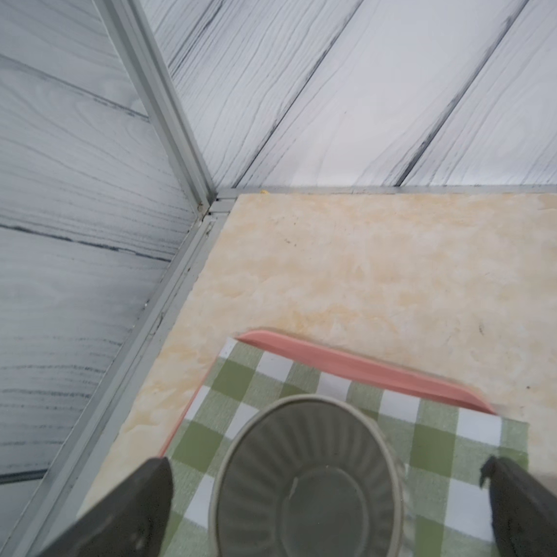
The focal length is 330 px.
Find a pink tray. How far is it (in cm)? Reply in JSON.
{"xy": [346, 367], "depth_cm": 25.1}
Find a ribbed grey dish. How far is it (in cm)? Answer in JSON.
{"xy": [296, 443], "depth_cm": 19.5}
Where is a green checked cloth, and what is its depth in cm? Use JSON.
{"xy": [436, 427], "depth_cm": 21.1}
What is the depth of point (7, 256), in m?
0.257
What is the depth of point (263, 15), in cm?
33.7
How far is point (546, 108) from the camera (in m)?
0.346
